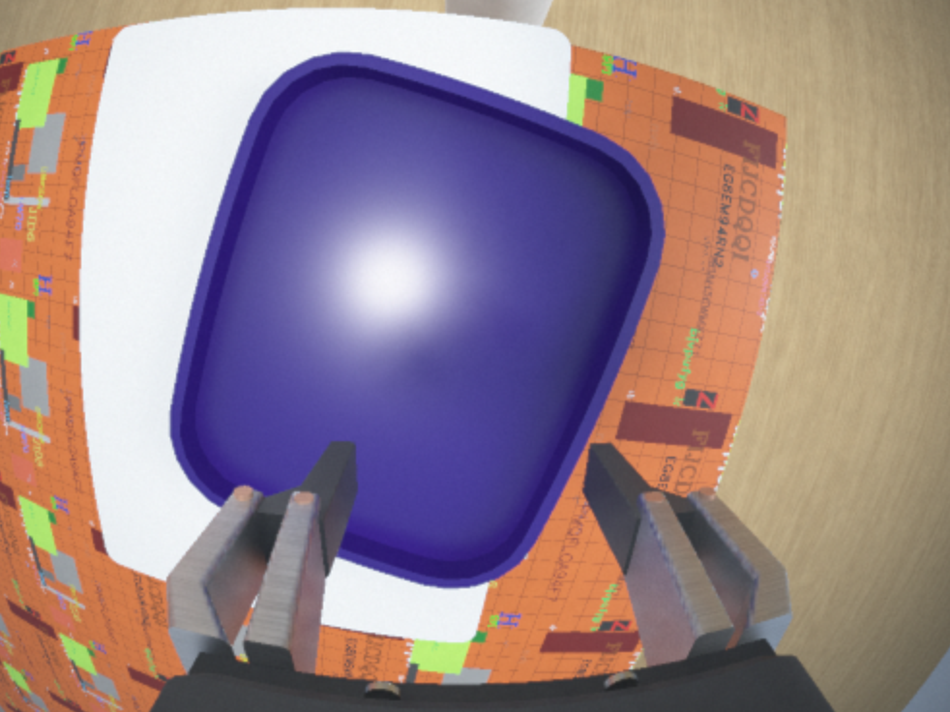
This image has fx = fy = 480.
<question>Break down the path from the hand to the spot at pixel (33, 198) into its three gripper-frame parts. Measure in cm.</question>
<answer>Go 30.6 cm to the left, 11.0 cm up and 13.1 cm forward.</answer>
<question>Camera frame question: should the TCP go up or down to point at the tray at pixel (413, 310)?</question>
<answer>Move the hand up.</answer>
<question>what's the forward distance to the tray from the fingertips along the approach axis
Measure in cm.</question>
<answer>12.2 cm.</answer>
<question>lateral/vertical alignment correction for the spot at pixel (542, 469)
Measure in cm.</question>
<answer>Move 5.0 cm to the right and 6.4 cm down to align with the spot at pixel (542, 469).</answer>
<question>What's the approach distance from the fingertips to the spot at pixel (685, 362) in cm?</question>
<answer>12.3 cm more.</answer>
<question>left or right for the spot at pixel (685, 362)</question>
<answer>From what I can see, right.</answer>
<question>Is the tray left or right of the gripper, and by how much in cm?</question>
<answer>I'd say 2.6 cm to the left.</answer>
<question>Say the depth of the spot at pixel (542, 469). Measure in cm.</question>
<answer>It's 26.4 cm away.</answer>
